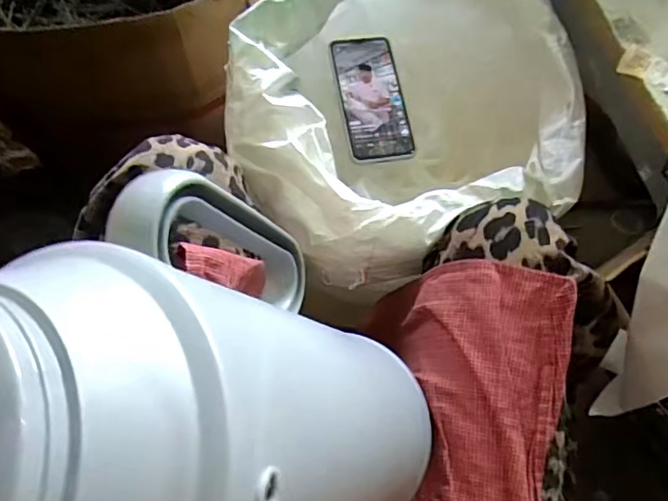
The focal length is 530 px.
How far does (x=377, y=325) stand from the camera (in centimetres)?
54.4

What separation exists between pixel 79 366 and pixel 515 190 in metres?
0.459

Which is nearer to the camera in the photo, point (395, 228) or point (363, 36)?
point (395, 228)

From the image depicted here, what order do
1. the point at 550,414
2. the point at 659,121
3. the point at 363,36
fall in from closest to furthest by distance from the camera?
the point at 550,414, the point at 659,121, the point at 363,36

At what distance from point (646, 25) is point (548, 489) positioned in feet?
1.381

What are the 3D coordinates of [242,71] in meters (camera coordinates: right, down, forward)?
(-0.085, -0.165, 0.490)

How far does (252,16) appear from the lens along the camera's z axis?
1.674 ft

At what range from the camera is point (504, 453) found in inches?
15.40

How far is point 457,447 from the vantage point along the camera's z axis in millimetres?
404

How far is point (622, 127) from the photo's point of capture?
501mm

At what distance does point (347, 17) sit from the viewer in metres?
0.612

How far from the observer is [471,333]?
0.418m

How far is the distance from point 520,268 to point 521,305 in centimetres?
3.0

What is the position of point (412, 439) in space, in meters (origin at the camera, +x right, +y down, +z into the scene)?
(0.059, 0.142, 0.395)

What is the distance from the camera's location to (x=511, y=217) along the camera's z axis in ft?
1.461

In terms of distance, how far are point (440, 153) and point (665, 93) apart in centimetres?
23.4

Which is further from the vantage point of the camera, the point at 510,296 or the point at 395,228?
the point at 395,228

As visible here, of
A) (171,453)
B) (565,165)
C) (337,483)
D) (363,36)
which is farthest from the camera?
(363,36)

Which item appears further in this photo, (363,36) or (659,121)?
(363,36)

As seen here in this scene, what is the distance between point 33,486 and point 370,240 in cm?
38.8

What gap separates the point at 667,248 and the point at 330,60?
39.3 cm

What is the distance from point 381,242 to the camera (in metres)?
0.497

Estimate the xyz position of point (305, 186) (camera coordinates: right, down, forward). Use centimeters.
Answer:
(-2.6, -5.9, 49.4)
